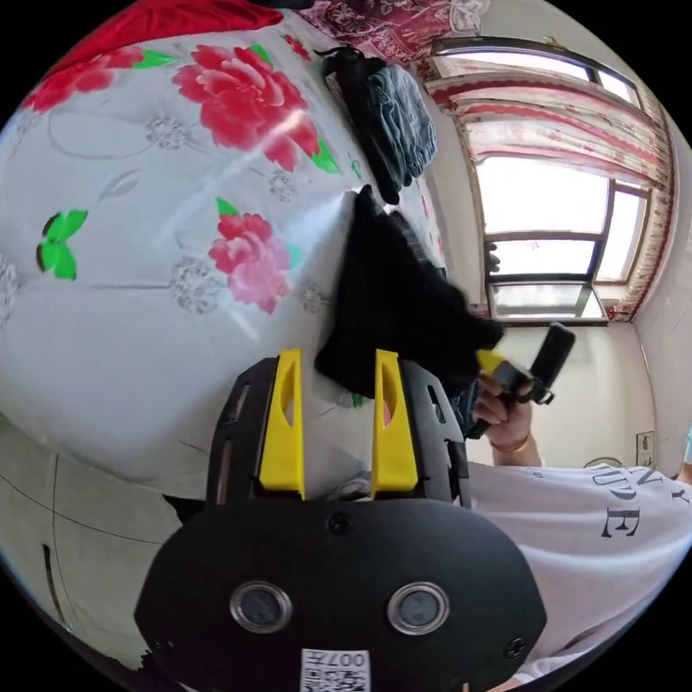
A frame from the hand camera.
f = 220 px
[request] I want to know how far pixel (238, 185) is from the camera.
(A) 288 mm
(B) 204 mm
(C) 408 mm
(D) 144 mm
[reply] (D) 144 mm
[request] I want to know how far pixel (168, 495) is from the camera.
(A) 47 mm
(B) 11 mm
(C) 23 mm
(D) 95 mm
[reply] (D) 95 mm
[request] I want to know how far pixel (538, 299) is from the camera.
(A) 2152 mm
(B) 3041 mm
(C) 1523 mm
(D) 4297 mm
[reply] (A) 2152 mm
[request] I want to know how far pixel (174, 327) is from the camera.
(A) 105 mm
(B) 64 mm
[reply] (A) 105 mm
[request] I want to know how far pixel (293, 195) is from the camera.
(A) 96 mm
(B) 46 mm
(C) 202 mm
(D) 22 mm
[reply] (C) 202 mm
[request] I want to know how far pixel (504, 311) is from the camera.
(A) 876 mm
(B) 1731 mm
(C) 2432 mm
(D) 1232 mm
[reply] (C) 2432 mm
